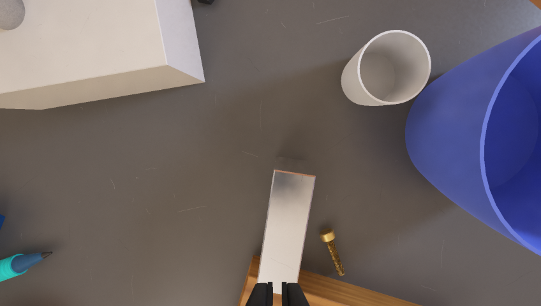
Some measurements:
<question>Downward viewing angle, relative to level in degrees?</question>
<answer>83°</answer>
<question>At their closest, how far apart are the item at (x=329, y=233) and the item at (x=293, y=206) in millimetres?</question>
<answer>19 millimetres</answer>
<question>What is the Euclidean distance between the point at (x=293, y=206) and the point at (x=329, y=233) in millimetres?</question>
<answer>69 millimetres</answer>
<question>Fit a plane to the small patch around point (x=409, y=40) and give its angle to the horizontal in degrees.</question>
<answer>90°</answer>
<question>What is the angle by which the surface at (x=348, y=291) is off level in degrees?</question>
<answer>90°</answer>
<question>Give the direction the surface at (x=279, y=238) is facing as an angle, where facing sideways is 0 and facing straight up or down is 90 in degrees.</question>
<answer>90°</answer>
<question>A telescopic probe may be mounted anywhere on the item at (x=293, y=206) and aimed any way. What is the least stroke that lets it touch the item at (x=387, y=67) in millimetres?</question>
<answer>55 millimetres</answer>
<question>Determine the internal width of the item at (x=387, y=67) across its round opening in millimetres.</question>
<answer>39 millimetres</answer>
